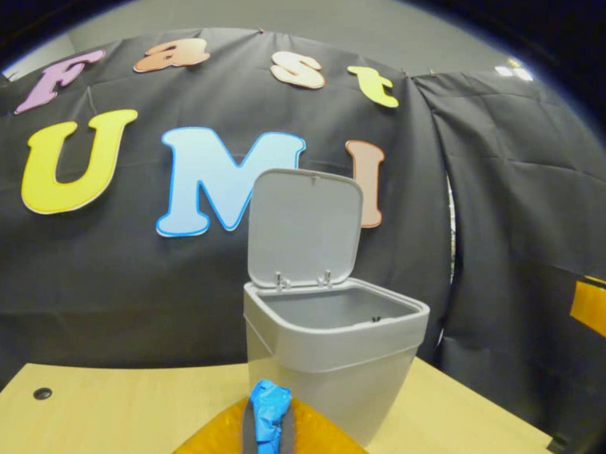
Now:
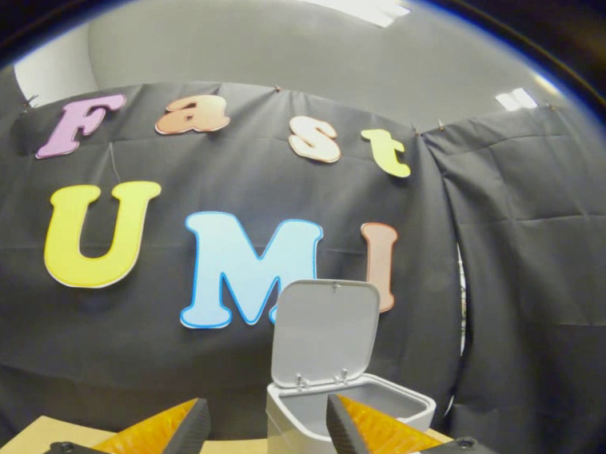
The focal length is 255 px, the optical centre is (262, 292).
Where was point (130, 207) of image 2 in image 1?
[106, 133]
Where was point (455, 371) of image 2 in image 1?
[444, 301]
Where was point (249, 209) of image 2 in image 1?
[227, 125]
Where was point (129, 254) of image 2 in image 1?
[105, 173]
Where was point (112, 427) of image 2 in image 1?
[95, 361]
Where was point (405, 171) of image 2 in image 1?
[393, 102]
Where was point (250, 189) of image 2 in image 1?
[230, 109]
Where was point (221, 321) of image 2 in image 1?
[198, 228]
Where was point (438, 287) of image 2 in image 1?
[427, 210]
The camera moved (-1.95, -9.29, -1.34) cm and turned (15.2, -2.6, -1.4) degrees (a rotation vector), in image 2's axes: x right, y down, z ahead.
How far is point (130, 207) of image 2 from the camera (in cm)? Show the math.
Match in image 1: (106, 133)
Lens distortion: too large to triangulate
Estimated depth ≈ 60.1 cm
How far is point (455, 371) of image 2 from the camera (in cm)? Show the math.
Match in image 1: (444, 301)
Lens distortion: too large to triangulate
Estimated depth ≈ 79.6 cm
